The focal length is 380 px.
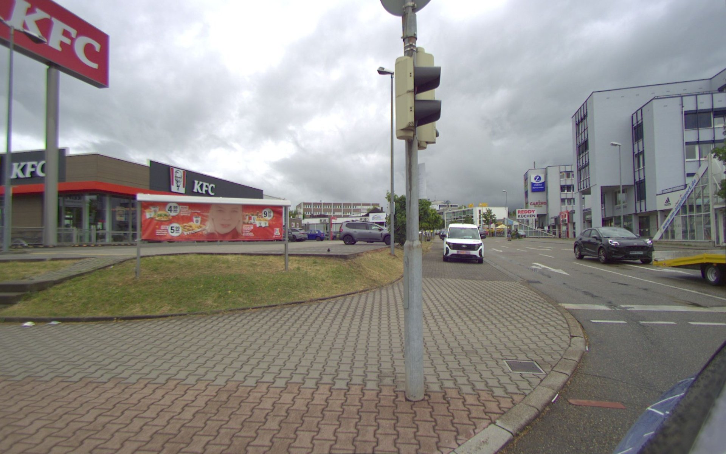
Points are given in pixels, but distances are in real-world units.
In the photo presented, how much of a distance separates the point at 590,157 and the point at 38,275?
53.3 m

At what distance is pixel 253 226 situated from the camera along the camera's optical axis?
8.83m

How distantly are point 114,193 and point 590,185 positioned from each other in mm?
49981

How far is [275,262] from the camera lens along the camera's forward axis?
991cm

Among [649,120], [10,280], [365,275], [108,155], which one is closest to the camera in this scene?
[10,280]

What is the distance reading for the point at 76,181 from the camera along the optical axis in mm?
22414

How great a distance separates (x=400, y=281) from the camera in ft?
32.3

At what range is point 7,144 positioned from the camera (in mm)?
12381

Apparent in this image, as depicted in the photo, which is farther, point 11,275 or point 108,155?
point 108,155

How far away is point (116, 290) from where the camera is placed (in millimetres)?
6860

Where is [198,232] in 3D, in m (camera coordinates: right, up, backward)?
(-3.49, -0.21, -8.21)

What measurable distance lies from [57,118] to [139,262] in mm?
15698

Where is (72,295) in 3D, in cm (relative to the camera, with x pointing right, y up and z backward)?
(-508, -124, -667)

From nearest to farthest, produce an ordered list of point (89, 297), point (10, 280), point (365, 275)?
point (89, 297) < point (10, 280) < point (365, 275)

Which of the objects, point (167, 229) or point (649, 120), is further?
point (649, 120)

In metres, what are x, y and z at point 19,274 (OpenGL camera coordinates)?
(-6.85, -1.00, -7.59)

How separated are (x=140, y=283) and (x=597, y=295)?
9.46m

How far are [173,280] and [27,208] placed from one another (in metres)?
23.0

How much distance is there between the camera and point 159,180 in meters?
27.0

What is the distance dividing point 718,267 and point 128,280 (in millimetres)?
13778

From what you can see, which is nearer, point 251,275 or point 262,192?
point 251,275

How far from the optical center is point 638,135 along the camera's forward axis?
138ft

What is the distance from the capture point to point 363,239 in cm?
2613
